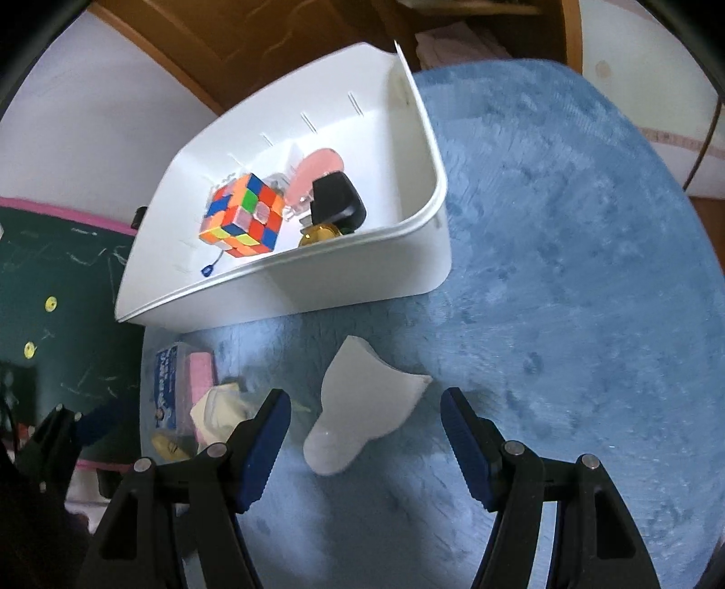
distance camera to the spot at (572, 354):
122 millimetres.
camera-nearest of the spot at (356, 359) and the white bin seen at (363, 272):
The white bin seen at (363, 272).
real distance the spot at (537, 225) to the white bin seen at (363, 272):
119 millimetres.
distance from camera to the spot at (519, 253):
149 millimetres.
